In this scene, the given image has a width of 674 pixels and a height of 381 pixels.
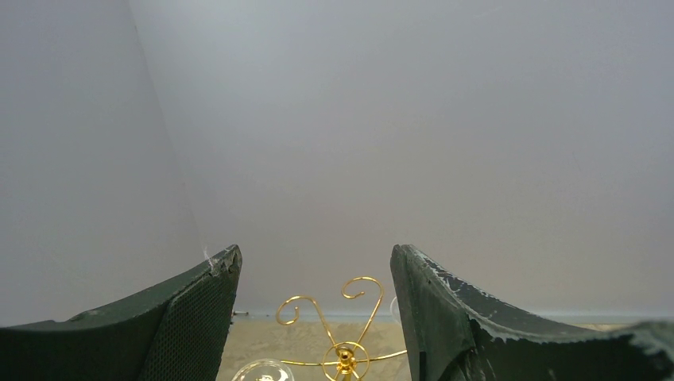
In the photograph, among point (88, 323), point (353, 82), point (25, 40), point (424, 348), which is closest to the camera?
point (88, 323)

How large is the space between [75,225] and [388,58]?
52.0cm

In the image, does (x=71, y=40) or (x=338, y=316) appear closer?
(x=71, y=40)

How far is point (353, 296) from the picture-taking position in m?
0.834

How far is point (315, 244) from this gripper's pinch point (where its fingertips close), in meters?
0.630

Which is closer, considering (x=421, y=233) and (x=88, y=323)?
(x=88, y=323)

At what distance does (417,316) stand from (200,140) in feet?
2.074

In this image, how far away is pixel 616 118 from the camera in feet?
1.923

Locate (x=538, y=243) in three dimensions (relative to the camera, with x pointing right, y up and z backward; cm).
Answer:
(42.3, -10.6, -73.0)

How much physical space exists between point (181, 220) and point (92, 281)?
236 millimetres

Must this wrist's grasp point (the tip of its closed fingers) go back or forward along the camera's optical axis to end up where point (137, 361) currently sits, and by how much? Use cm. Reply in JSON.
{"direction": "back", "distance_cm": 7.6}

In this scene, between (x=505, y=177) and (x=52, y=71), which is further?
(x=505, y=177)

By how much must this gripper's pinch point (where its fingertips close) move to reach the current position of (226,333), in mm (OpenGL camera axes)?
(-36, -28, 19)

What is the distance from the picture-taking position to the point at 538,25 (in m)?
0.519

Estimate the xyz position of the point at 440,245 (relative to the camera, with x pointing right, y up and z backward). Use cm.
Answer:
(21.6, -11.4, -74.8)

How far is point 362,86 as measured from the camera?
58.7cm

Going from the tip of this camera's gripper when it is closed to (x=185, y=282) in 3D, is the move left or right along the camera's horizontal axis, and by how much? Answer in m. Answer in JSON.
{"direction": "left", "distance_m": 0.038}

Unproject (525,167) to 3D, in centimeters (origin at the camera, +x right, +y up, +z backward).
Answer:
(34.7, 5.1, -64.2)

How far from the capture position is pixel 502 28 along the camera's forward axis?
0.525m

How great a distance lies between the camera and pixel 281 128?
25.03 inches

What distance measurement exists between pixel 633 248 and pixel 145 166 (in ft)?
3.248

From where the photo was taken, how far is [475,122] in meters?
0.603

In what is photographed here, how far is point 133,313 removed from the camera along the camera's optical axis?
3.06 inches

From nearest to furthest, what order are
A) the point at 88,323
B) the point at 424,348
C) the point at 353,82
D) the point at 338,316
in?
the point at 88,323
the point at 424,348
the point at 353,82
the point at 338,316

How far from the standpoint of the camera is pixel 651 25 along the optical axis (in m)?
0.510

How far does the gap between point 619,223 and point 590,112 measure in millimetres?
272

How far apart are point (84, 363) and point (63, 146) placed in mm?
503
